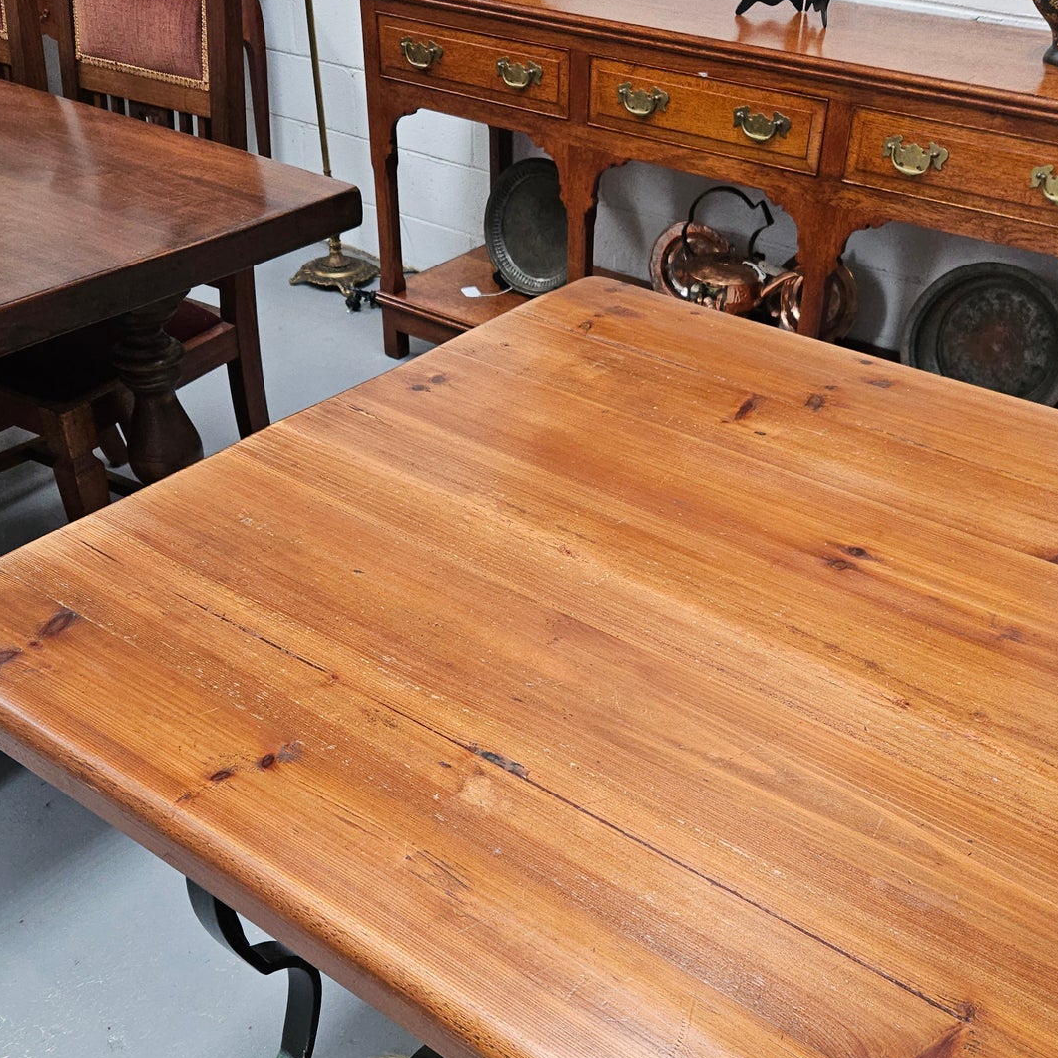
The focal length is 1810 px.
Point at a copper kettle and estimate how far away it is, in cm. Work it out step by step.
Pixel: (711, 261)
Edge pixels: (652, 251), (768, 272)
Size in the image = sqrt((768 - 652)^2 + (272 - 251)^2) = 118 px
Real size ≈ 24.5 cm
Depth = focal length * real size / size in the image = 1810 * 24.5 / 118 = 375.8 cm
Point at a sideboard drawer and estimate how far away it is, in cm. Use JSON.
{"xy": [997, 172], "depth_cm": 304.8}
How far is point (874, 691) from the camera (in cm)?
192.7
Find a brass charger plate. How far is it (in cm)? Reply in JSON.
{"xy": [992, 331], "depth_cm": 359.1}
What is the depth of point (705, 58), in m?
3.271
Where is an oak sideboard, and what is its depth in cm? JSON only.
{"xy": [809, 131], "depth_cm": 321.3}
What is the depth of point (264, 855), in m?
1.788
